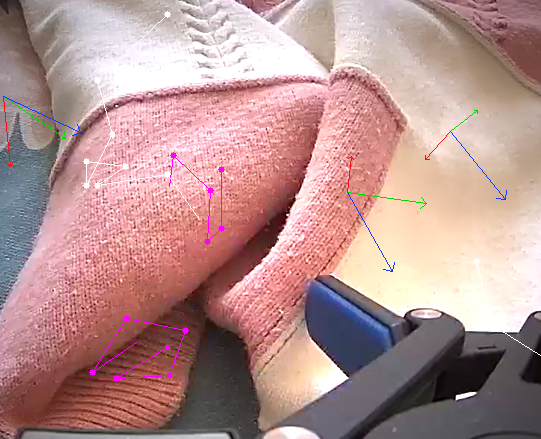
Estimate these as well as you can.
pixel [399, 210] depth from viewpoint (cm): 19.5
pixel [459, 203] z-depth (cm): 22.6
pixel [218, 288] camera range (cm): 18.9
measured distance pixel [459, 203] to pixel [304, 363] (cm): 10.3
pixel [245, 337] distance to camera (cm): 17.0
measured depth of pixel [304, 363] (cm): 16.5
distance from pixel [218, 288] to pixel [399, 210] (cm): 6.8
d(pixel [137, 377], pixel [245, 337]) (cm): 4.0
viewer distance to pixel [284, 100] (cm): 20.4
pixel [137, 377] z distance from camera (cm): 17.8
